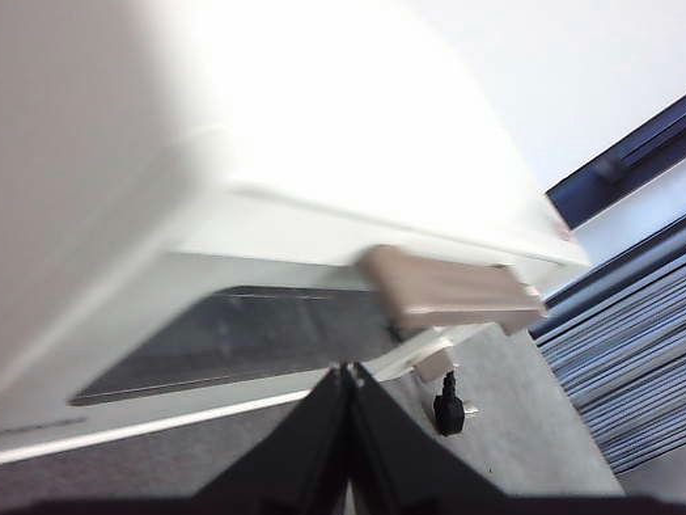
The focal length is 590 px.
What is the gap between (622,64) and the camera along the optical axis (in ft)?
3.377

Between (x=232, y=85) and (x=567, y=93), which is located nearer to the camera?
(x=232, y=85)

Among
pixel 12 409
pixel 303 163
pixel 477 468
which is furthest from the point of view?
pixel 477 468

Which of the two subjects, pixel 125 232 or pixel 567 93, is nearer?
pixel 125 232

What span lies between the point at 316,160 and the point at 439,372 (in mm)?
305

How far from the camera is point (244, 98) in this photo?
155 mm

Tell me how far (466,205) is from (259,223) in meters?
0.128

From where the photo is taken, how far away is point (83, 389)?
20.7 cm

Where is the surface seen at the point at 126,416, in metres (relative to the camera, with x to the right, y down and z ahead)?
(-0.097, 0.071, 0.267)

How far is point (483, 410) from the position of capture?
655 millimetres

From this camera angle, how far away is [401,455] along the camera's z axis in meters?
0.088

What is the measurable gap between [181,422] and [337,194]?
0.219 m

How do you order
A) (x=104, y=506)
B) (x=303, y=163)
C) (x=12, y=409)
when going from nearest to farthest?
(x=104, y=506), (x=303, y=163), (x=12, y=409)

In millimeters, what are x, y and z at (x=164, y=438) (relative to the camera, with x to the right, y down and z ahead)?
(-100, 101, 333)

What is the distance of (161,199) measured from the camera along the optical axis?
0.134m

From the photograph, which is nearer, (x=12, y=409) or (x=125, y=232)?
(x=125, y=232)

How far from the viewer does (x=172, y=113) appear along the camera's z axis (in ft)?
0.442

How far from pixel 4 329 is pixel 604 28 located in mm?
966

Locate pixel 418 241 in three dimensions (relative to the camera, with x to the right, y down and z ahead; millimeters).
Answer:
(27, -6, 216)

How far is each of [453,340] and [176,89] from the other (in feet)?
1.099

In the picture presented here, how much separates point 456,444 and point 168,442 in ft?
1.052

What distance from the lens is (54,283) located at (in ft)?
0.498

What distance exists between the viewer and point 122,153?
13.9cm
